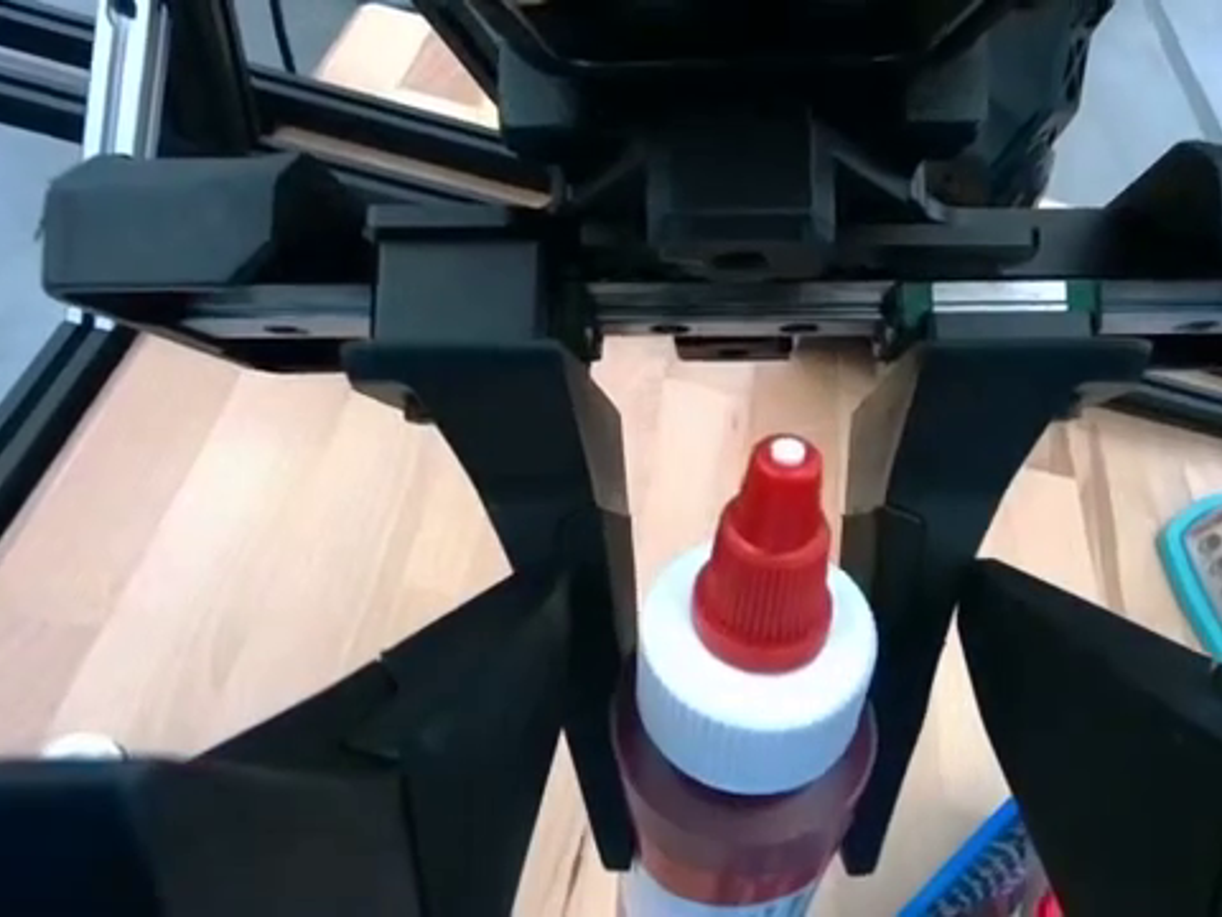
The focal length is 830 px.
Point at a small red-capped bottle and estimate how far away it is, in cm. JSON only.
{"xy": [739, 714], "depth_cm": 8.5}
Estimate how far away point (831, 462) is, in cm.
42.3
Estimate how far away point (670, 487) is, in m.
0.391
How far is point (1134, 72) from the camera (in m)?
2.712
